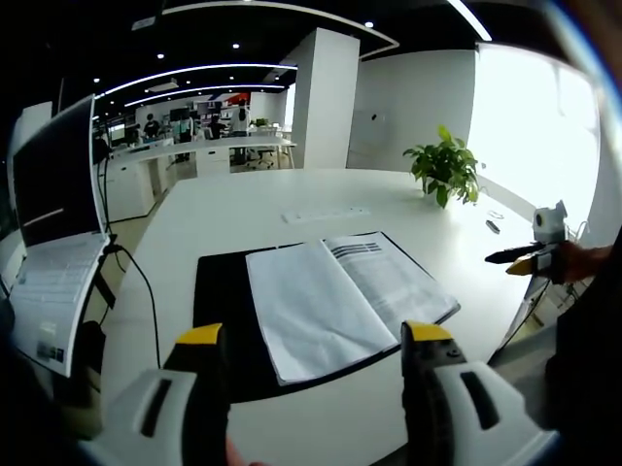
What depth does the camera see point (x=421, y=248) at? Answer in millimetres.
522 millimetres

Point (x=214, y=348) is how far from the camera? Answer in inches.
3.0 inches

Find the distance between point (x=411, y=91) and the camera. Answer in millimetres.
2247 millimetres

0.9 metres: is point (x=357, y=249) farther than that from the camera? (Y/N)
N

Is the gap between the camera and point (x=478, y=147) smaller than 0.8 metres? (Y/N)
N

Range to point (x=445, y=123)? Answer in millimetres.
1960 millimetres

